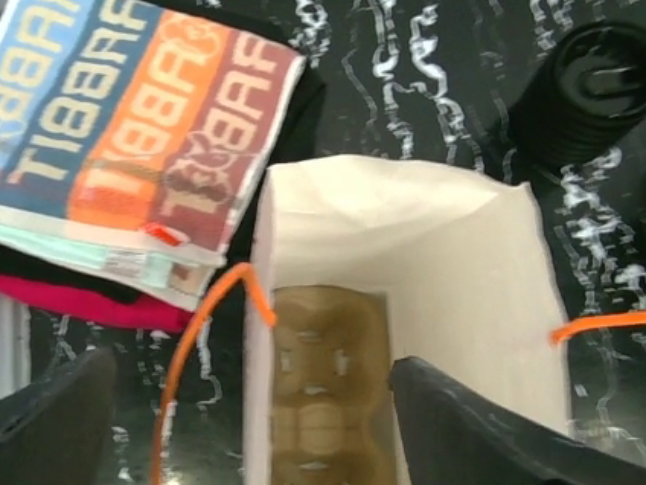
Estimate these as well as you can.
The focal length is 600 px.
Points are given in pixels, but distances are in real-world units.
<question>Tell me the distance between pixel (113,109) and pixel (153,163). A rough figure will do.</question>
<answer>It comes to 0.07 meters.</answer>
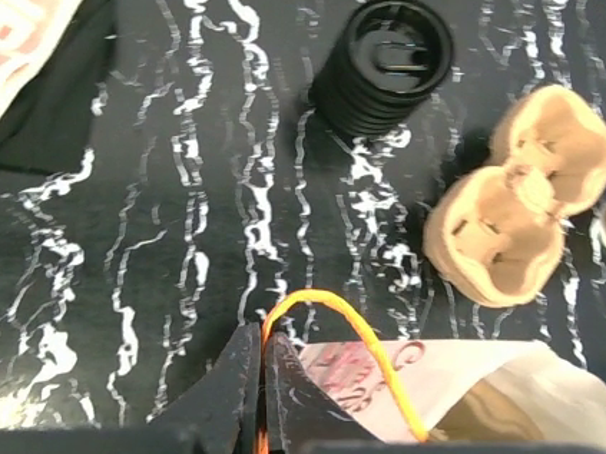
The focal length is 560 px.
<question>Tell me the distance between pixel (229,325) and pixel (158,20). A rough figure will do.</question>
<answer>It comes to 0.27 meters.</answer>
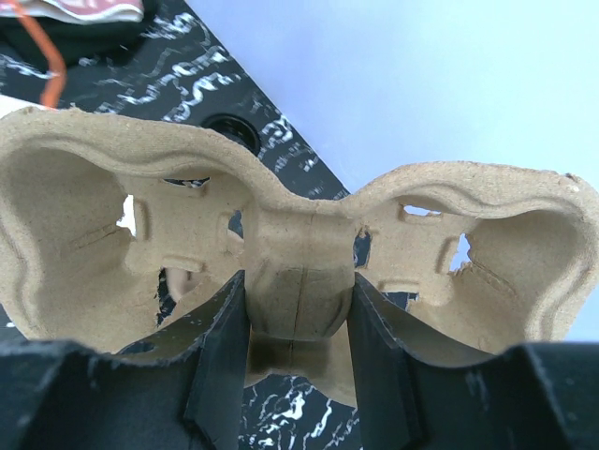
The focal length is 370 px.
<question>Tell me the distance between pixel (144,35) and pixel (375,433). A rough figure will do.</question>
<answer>It comes to 0.66 meters.</answer>
